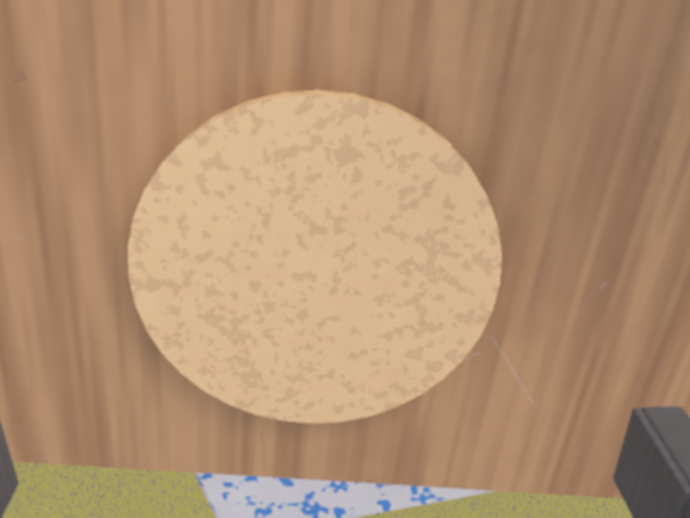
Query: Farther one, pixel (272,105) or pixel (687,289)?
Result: pixel (687,289)
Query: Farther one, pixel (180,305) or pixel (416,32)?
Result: pixel (180,305)
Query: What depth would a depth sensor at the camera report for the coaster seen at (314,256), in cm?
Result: 16.2
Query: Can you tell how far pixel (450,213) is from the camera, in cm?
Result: 15.8
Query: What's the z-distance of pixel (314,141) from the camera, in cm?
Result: 14.9
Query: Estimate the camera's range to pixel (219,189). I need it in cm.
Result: 15.3
